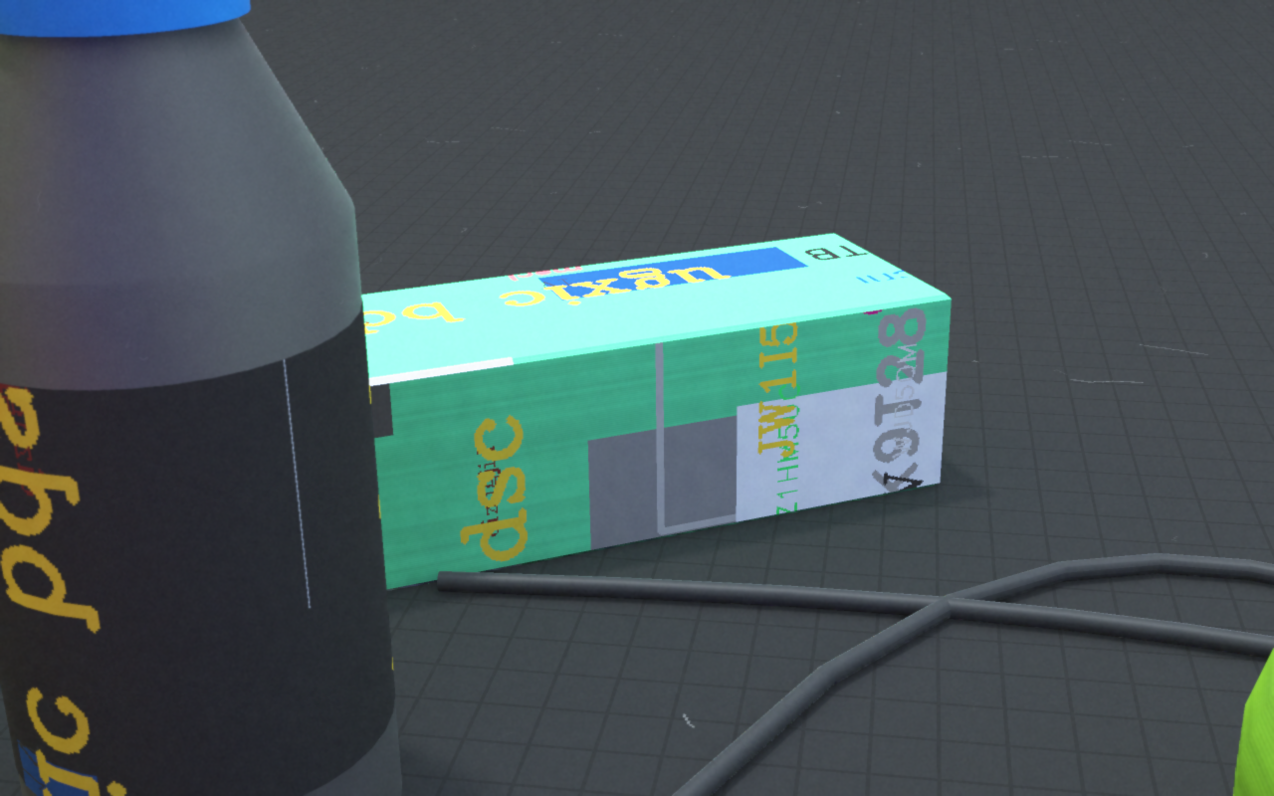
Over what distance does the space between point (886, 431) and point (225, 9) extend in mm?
166

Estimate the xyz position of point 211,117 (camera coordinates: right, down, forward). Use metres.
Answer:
(-0.046, -0.031, 0.176)

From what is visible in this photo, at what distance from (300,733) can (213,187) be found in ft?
0.224

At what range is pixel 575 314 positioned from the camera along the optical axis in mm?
294

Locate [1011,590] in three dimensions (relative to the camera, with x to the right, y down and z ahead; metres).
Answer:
(0.063, 0.033, 0.273)

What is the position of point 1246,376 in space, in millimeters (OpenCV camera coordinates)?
(139, -5, 368)

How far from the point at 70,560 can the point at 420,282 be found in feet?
0.868

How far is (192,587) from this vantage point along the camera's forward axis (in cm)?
18.4

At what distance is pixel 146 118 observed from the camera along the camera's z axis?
0.565 feet

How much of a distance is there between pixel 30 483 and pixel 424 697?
0.086 meters

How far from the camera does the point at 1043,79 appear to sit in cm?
69.3

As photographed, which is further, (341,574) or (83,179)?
(341,574)

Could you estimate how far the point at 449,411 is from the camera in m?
0.272

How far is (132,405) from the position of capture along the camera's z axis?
0.175 metres

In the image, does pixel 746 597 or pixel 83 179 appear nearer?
pixel 83 179

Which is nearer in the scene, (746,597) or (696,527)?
(746,597)

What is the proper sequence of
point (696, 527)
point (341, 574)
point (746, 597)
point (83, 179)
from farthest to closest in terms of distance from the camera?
1. point (696, 527)
2. point (746, 597)
3. point (341, 574)
4. point (83, 179)

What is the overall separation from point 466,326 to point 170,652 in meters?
0.113

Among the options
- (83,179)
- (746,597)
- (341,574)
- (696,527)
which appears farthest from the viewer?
(696,527)

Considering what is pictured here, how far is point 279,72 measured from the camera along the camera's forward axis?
73.3 centimetres

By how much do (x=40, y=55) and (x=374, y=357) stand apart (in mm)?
109

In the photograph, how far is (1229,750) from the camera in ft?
0.764

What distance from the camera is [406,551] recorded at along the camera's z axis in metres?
0.278
